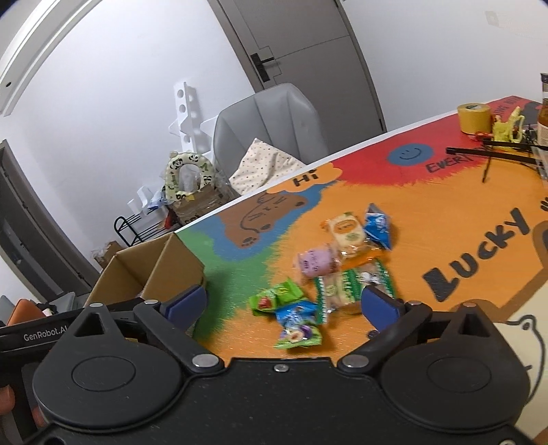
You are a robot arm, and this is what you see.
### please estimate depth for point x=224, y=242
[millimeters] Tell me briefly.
It's 469 mm away.

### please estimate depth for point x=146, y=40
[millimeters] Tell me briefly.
It's 1358 mm away.

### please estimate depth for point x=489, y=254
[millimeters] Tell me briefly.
It's 215 mm away.

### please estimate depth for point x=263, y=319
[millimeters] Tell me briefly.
It's 295 mm away.

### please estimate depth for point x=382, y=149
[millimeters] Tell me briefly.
It's 495 mm away.

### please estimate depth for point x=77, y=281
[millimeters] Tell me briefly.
It's 2255 mm away.

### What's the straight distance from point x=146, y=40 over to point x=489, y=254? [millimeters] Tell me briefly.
My estimate is 2237 mm.

